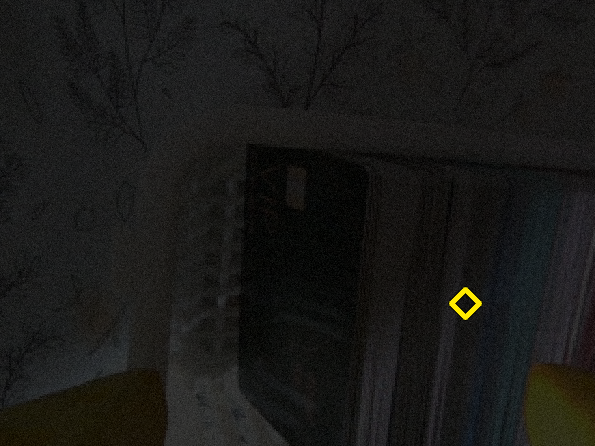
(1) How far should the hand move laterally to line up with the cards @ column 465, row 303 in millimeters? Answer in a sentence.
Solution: Centering the tool tip on the cards @ column 465, row 303 calls for a sideways translation of 31 mm right.
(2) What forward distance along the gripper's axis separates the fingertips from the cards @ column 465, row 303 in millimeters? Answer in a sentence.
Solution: To be level with the cards @ column 465, row 303, the gripper must still advance 34 mm.
